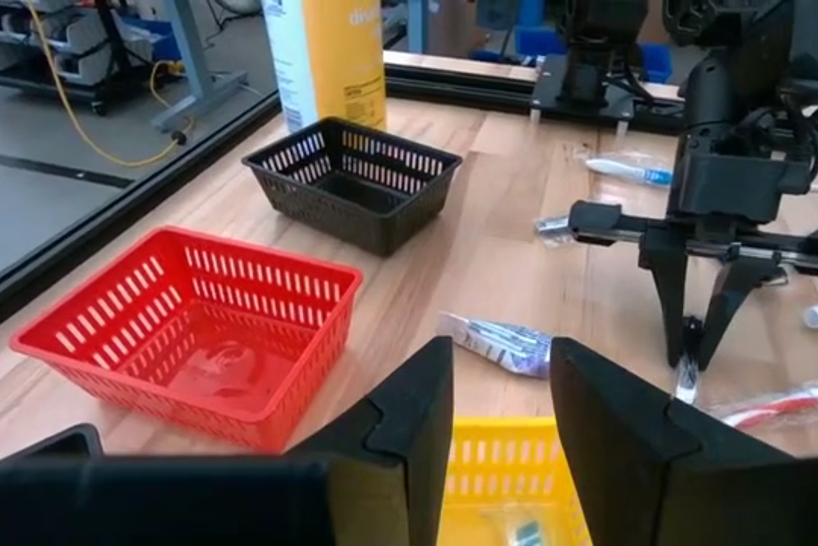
Input: Which of the two, the white toothpaste tube near (511, 346) or the black basket near (356, 181), is closer to the fingers of the gripper? Answer in a sentence.
Output: Between the white toothpaste tube near (511, 346) and the black basket near (356, 181), the end effector is closest to the white toothpaste tube.
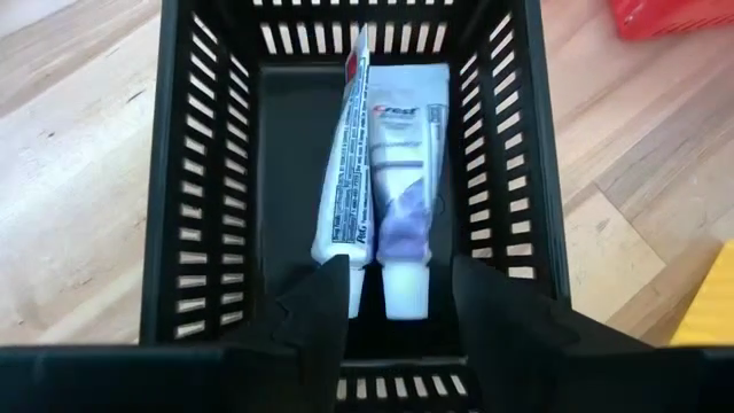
Input: Which of the two, the white toothpaste tube near (408, 87) or the black basket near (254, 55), is closer to the fingers of the gripper? Answer in a sentence.
Output: Between the white toothpaste tube near (408, 87) and the black basket, the end effector is closest to the white toothpaste tube.
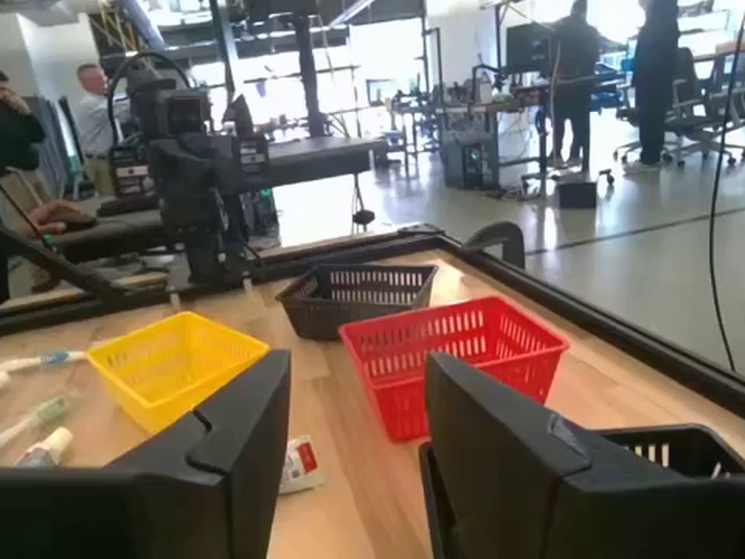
Input: Which of the two, the yellow basket near (166, 364) or the red basket near (481, 331), is closer to the fingers of the gripper? Answer in a sentence.
Output: Between the yellow basket near (166, 364) and the red basket near (481, 331), the end effector is closest to the red basket.
